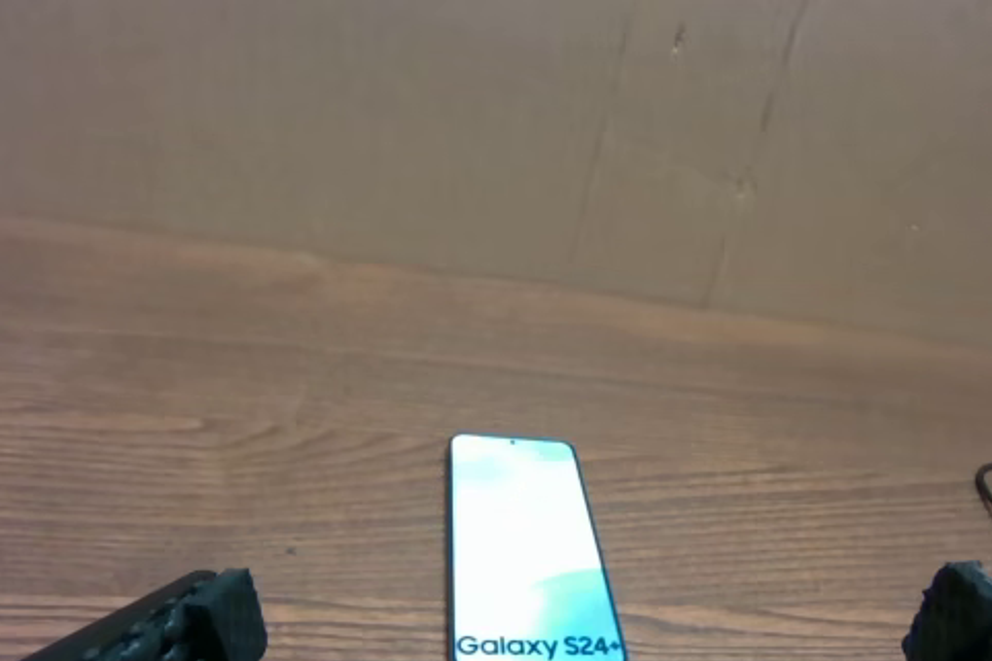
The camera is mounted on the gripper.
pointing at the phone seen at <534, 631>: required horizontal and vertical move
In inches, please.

Left 0.4 inches and down 5.9 inches.

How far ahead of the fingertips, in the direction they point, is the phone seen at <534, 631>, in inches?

5.3 inches.

